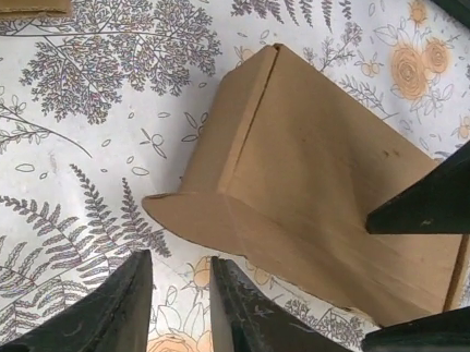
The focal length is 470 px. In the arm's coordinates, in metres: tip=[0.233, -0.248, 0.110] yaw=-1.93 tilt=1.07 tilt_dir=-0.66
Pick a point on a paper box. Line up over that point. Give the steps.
Paper box: at (311, 189)
Going straight down, the gripper lands at: (89, 269)
Offset right in the image ≈ 0.100 m
Offset up in the image ≈ 0.041 m
Image right, in the arm's axes = (cos(yaw), sin(yaw)) = (cos(-1.93), sin(-1.93)) = (-0.352, -0.936)
Image up, in the arm's axes = (-sin(yaw), cos(yaw)) = (0.936, -0.352)
Move = offset right × image right + offset up × image up = 0.100 × (-0.352, -0.936) + 0.041 × (0.936, -0.352) = (0.003, -0.108) m
New position = tip + move = (0.233, -0.248) + (0.003, -0.108) = (0.236, -0.356) m
Length of the move = √(0.003² + (-0.108)²) = 0.108 m
Lined up before the move (within 0.02 m)? 0.108 ≥ 0.02, so no
